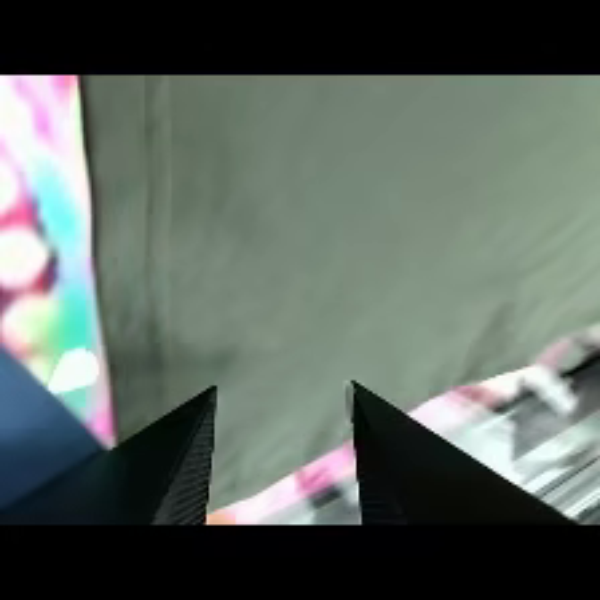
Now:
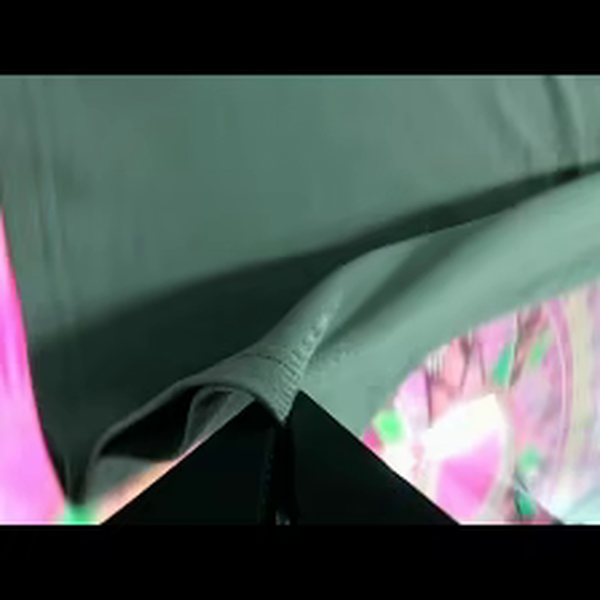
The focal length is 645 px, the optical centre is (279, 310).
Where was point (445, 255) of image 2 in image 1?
out of view
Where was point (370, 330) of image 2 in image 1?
out of view
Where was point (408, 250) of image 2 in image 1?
out of view
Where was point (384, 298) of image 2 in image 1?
out of view
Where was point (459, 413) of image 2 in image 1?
out of view
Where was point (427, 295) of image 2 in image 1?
out of view
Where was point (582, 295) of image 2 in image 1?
out of view
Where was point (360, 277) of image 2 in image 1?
out of view
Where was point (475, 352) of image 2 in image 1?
out of view
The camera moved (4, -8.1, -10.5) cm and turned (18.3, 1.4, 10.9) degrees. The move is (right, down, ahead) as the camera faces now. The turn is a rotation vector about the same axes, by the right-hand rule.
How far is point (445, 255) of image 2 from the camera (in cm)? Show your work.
In image 1: out of view, so can't triangulate
Depth ≈ 41.1 cm
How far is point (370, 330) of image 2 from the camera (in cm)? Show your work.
In image 1: out of view, so can't triangulate
Depth ≈ 37.7 cm
